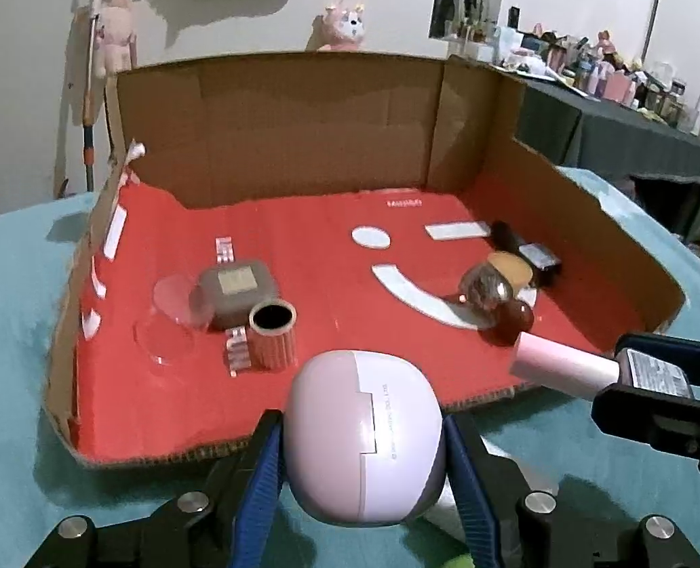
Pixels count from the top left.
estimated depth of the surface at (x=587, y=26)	1.479 m.
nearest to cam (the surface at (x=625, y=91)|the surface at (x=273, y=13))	The surface at (x=273, y=13).
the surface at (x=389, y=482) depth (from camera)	0.092 m.
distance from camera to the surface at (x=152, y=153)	0.317 m.
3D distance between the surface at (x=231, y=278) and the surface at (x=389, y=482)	0.193 m.
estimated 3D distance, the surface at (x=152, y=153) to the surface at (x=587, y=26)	2.062 m.
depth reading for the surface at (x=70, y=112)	1.050 m.
